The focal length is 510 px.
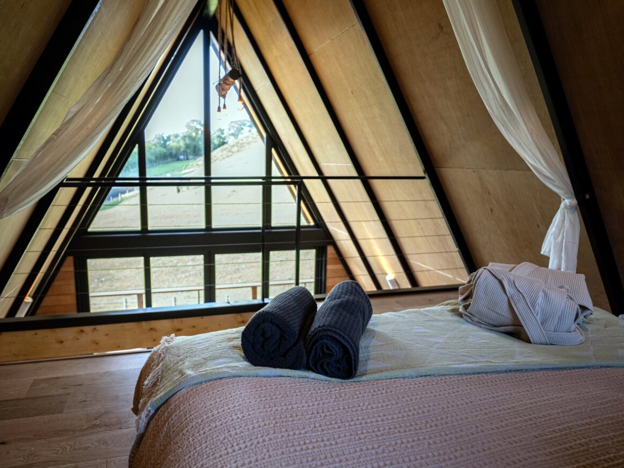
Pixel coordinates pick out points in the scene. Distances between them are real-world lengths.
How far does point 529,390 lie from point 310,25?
3.03 metres

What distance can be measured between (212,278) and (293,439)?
17.7ft

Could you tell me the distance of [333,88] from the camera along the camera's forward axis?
394cm

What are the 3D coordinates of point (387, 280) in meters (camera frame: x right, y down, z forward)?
(0.76, 0.48, 5.32)

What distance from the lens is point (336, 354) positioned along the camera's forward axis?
1378mm

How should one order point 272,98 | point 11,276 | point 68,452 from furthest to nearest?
point 272,98 → point 11,276 → point 68,452

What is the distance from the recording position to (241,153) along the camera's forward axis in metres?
6.20

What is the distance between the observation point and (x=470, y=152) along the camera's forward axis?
3114 mm

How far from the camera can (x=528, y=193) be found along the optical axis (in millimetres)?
2940

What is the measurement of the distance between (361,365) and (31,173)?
1.50m

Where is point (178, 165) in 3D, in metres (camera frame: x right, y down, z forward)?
(-1.57, -0.80, 5.91)

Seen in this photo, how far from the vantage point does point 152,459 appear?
1147mm

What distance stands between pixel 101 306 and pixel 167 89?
9.14ft

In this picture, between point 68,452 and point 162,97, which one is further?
point 162,97

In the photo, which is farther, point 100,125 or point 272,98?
point 272,98

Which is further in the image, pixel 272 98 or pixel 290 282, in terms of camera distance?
pixel 290 282

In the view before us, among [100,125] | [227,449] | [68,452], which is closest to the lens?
[227,449]

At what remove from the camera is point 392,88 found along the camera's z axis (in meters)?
3.20

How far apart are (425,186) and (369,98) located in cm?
74

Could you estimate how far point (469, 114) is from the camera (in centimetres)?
291

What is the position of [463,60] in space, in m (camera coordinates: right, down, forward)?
(0.78, -0.90, 2.72)

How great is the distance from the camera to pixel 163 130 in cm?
574

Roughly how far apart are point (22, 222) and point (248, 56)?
117 inches
